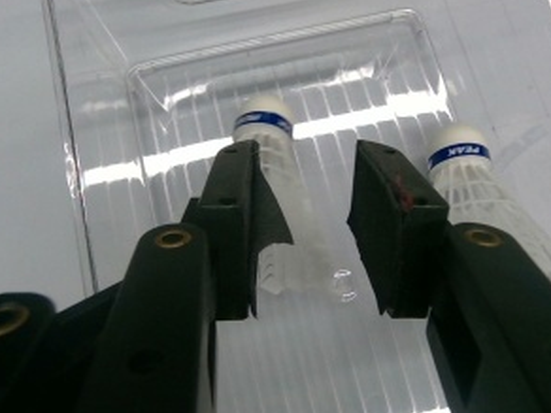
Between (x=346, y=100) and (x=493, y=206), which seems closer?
(x=493, y=206)

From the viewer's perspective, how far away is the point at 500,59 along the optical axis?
8.16 inches

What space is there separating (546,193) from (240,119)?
0.494 feet

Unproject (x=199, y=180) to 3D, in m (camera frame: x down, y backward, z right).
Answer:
(-0.012, -0.190, -0.035)

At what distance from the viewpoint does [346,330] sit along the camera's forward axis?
0.178 meters

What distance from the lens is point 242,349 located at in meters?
0.176

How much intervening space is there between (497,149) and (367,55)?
8.0cm

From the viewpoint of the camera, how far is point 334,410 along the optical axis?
0.172m

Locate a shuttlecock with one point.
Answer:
[276,155]

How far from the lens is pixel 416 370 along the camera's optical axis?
0.577 ft

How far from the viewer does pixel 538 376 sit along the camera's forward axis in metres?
0.050

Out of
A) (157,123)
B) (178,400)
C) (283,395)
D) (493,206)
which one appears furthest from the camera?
(157,123)

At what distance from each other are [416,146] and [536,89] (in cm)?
7.3

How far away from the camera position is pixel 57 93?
197mm

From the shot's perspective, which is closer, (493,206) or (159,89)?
(493,206)

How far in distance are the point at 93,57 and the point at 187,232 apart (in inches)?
6.35

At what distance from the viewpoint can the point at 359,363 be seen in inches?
6.92

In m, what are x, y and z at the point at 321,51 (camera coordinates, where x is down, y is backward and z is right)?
(-0.078, -0.205, 0.023)
